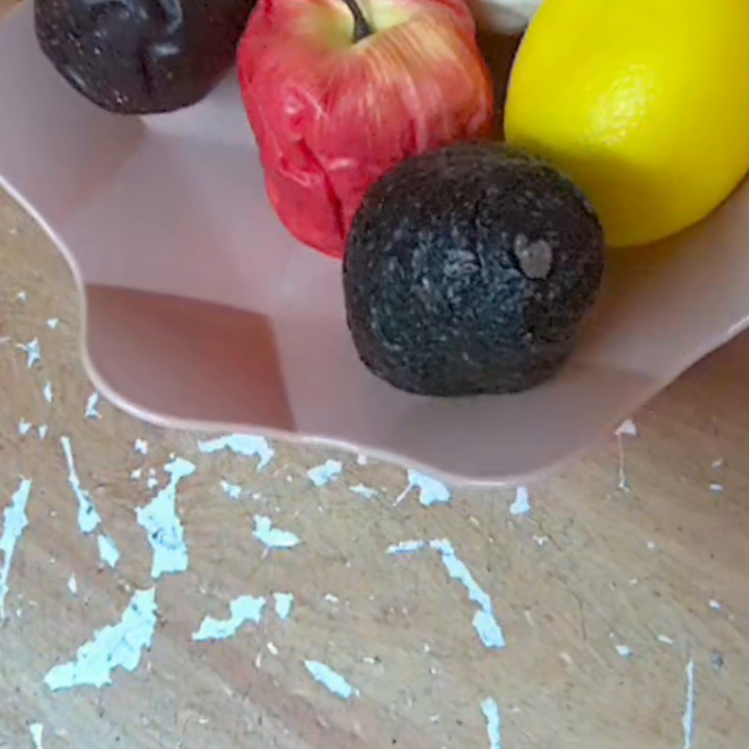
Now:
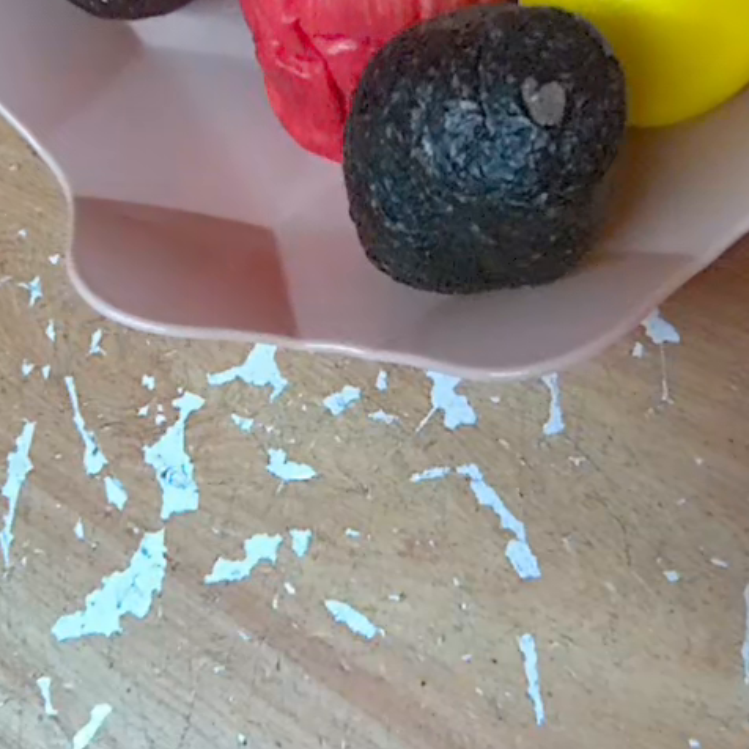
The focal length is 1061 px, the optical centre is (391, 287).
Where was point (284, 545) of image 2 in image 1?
[267, 607]
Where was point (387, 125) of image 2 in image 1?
[390, 258]
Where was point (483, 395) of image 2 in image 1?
[459, 481]
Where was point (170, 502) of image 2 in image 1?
[161, 562]
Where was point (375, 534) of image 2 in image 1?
[352, 600]
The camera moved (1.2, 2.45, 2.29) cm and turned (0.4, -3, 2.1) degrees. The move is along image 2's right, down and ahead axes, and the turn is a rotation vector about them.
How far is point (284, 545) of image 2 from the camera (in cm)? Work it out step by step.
In image 1: (267, 607)
Lens distortion: small, but non-square pixels can throw off triangulation
Depth ≈ 27.9 cm
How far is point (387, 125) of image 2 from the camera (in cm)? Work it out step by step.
In image 1: (390, 258)
Lens distortion: small, but non-square pixels can throw off triangulation
Depth ≈ 20.2 cm
